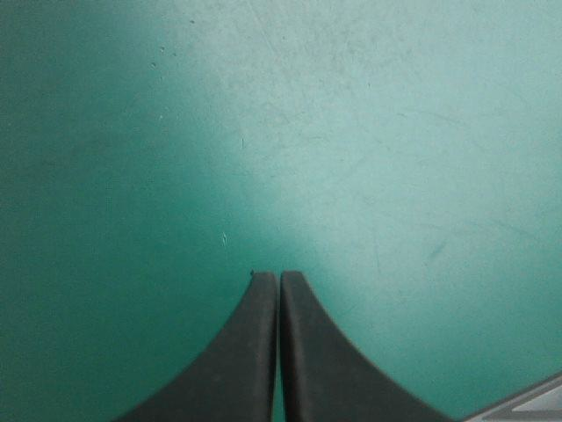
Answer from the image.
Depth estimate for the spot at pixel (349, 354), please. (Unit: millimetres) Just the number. 78
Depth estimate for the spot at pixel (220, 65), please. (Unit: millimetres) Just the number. 313
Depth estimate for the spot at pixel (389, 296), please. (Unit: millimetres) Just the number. 287
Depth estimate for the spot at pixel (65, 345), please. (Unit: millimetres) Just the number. 293
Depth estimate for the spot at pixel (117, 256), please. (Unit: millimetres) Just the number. 299
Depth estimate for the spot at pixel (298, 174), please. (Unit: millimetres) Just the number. 300
